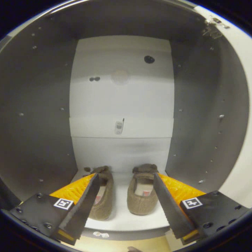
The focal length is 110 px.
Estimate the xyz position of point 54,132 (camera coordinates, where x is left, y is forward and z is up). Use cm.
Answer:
(19.1, 26.3, -1.7)

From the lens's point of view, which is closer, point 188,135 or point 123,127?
point 188,135

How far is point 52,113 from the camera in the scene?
0.250m

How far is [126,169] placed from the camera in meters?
0.398

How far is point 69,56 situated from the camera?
0.273m

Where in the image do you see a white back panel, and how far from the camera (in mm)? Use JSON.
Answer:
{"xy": [121, 101], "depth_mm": 351}

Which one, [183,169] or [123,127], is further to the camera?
[123,127]

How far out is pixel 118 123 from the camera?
363mm

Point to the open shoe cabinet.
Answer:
(26, 116)

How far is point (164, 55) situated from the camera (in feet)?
1.044

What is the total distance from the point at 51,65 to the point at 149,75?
0.971 feet

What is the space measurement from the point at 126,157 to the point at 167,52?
466 mm

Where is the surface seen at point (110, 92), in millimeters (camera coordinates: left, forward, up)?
(49, 344, 119)

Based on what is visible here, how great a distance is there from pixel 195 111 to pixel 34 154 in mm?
375

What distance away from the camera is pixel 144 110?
0.357 meters

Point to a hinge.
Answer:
[212, 27]

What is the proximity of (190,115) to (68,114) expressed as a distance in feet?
1.192

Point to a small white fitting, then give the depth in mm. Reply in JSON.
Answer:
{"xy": [119, 126], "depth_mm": 365}

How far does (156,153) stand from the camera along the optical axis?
0.385m

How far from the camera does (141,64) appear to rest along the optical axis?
0.326 meters
